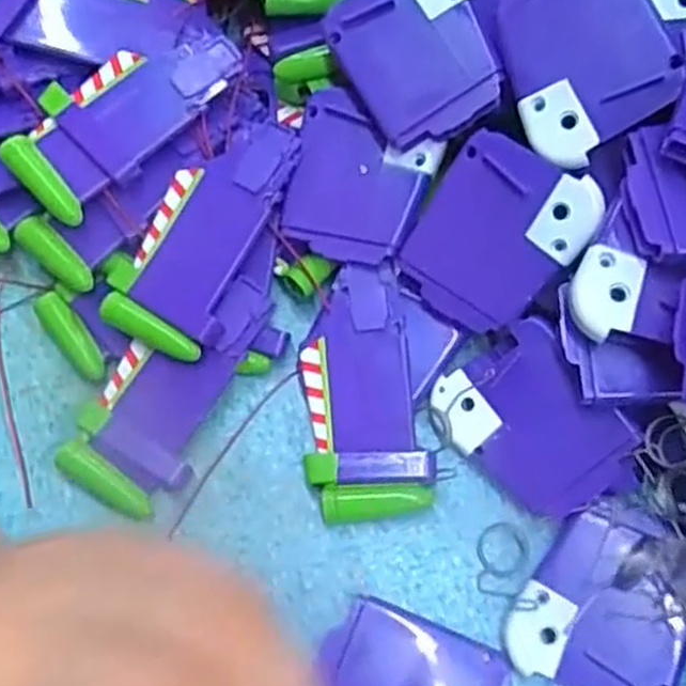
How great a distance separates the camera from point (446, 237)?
0.905 feet

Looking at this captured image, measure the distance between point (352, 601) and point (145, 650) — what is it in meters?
0.146

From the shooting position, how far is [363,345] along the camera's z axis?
28.3 centimetres

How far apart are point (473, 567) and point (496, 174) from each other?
134mm

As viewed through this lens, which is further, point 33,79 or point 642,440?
point 33,79

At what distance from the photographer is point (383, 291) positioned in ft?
0.932

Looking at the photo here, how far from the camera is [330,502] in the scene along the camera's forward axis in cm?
27.3

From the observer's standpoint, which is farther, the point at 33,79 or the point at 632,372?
the point at 33,79

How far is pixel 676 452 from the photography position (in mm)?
259

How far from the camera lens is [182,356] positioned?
280 millimetres

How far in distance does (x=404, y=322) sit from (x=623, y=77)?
108 mm

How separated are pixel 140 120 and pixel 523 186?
14.1 centimetres

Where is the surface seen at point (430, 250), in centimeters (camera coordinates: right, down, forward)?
(3.1, -3.2, 27.9)

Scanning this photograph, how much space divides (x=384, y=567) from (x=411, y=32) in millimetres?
185

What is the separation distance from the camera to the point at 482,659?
25.9 centimetres

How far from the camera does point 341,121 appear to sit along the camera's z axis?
0.947ft

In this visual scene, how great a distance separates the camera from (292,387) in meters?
0.298

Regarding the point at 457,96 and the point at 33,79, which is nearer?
the point at 457,96

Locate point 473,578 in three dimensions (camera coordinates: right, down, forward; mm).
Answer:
(45, 80, 271)

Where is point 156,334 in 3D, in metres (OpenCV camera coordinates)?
(-0.064, -0.003, 0.279)

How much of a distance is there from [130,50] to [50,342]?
113mm
